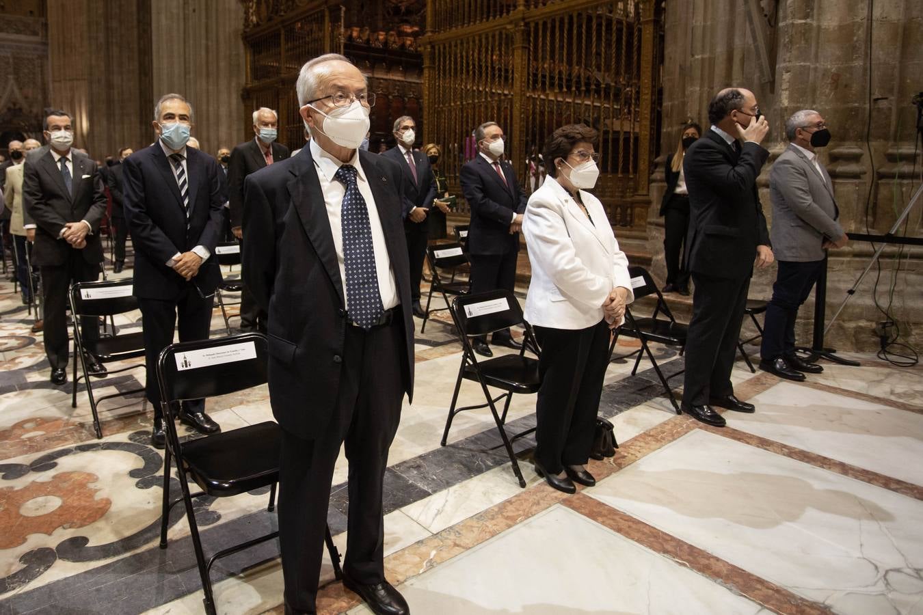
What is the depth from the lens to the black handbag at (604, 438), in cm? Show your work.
Edges: (603, 417), (597, 460)
Physical size parallel to the image plane ≈ 22.6 cm
Size in pixels = sqrt((603 - 597)^2 + (460 - 417)^2) = 43 px
Focal length ≈ 690 px
Distance from the camera = focal length * physical size / size in pixels = 690 * 22.6 / 43 = 362.7 cm
